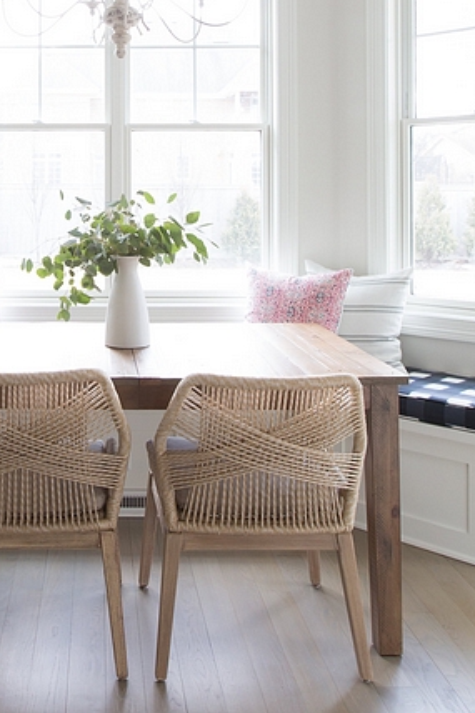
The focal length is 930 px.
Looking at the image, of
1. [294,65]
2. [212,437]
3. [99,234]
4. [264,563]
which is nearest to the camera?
[212,437]

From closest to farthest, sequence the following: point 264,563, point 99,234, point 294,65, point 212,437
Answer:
point 212,437 < point 99,234 < point 264,563 < point 294,65

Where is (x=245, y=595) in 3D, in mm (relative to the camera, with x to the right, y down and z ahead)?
(16, 738, 3066)

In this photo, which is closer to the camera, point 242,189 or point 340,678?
point 340,678

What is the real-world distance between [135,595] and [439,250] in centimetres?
189

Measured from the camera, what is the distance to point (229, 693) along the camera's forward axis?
2434mm

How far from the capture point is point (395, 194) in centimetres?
398

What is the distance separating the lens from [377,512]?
8.51 ft

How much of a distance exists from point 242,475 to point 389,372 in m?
0.49

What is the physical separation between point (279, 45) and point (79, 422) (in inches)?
93.9

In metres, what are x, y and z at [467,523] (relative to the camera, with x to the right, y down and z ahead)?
(0.78, 0.56, 3.43)

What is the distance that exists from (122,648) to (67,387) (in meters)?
0.71

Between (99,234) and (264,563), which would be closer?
(99,234)

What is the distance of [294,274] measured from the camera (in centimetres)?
408

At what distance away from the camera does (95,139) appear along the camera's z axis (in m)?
4.01

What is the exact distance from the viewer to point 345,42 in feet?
13.0

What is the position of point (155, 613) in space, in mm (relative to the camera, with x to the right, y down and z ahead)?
(-249, 751, 2866)

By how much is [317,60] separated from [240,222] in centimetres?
78

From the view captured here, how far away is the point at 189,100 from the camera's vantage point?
403 centimetres

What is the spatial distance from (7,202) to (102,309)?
64 cm

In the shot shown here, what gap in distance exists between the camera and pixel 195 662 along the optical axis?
8.50 ft

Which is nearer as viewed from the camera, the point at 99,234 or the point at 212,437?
the point at 212,437

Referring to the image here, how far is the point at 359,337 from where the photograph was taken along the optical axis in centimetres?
386
